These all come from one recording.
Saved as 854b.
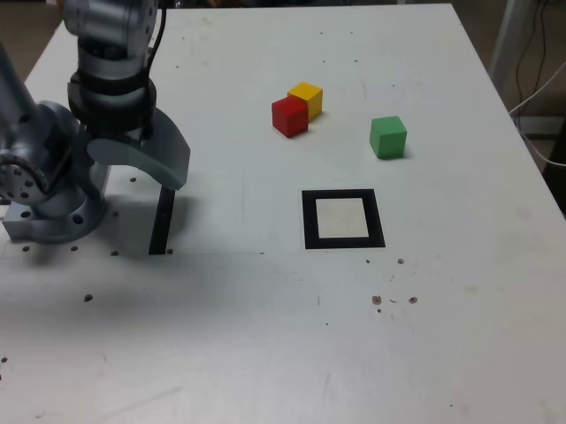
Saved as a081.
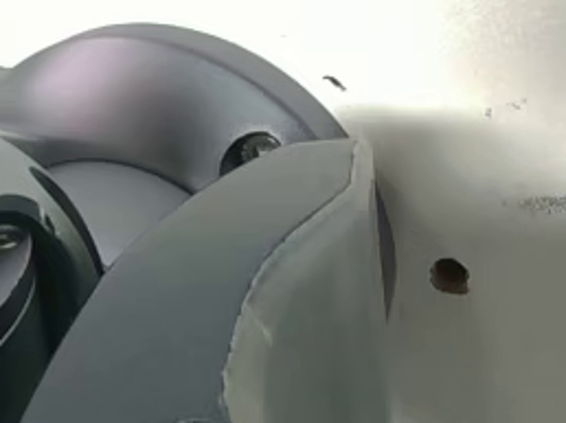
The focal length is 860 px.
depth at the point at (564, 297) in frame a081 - 6.9 in
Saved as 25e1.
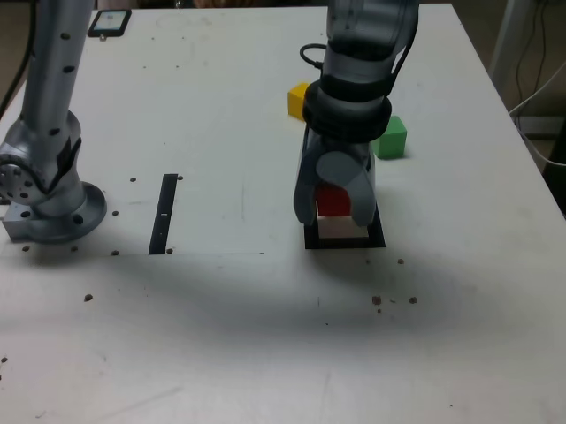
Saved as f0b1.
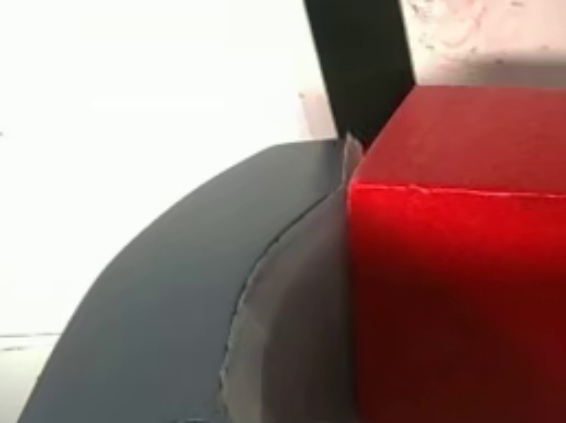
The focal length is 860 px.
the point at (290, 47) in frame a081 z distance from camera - 6.8 in
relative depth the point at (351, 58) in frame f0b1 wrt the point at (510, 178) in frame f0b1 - 2.4 in
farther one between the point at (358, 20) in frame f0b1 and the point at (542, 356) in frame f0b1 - the point at (358, 20) in frame f0b1
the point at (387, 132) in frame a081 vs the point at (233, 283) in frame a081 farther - the point at (387, 132) in frame a081
